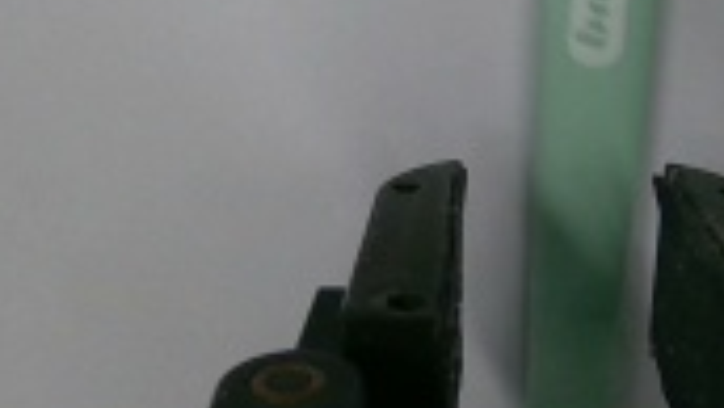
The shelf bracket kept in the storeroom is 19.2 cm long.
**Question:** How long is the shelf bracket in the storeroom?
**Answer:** 19.2 cm

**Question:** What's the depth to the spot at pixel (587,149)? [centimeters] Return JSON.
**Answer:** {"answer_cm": 12.3}

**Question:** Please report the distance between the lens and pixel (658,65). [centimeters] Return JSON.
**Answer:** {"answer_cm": 12.3}

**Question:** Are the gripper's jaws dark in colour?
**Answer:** Yes, they are

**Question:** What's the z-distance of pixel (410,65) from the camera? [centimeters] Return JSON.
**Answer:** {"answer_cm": 12.7}

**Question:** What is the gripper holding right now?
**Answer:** Nothing; its jaws are open

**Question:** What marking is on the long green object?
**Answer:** Blurry lettering on a pale patch

